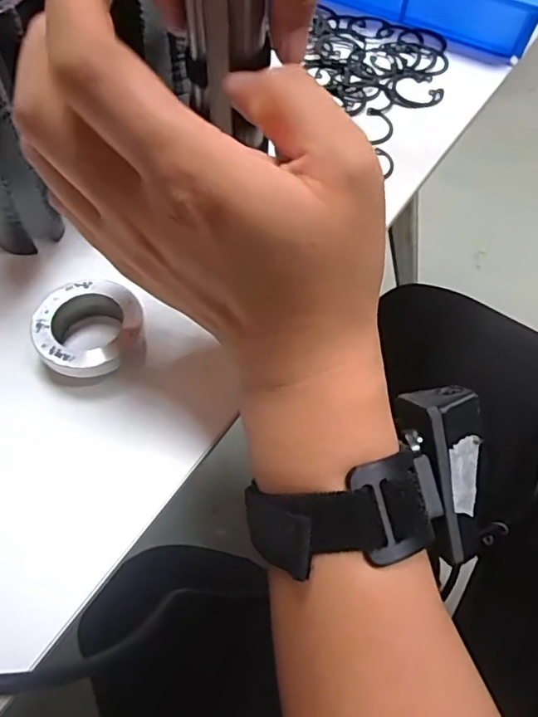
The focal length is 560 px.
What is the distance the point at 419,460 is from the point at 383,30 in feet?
1.144

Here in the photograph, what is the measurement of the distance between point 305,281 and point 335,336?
1.00 inches

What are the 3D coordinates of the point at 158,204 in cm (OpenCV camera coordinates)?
(-3.4, -4.7, 17.1)

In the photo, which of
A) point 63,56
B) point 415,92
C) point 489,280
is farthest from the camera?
point 489,280

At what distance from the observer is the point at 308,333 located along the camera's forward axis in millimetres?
195

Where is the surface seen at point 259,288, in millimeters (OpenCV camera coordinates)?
(-3, -23, 187)

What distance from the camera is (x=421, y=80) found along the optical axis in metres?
0.396

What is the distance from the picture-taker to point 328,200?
0.571 ft

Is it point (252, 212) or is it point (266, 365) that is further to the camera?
point (266, 365)

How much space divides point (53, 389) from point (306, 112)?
16.7cm

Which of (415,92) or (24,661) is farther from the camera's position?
(415,92)

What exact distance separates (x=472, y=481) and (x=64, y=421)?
0.181 meters

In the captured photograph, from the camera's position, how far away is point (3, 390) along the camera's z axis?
259 mm

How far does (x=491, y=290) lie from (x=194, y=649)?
103.3 centimetres

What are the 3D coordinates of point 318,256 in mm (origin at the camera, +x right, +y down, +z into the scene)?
(16, -33, 180)

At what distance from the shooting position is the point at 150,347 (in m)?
0.265

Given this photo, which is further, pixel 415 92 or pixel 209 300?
pixel 415 92

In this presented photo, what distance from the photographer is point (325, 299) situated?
0.619ft

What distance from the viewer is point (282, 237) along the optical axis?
173mm

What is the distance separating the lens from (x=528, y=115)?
1.463 m

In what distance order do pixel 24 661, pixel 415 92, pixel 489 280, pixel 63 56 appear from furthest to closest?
pixel 489 280 → pixel 415 92 → pixel 24 661 → pixel 63 56

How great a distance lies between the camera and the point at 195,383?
0.844ft
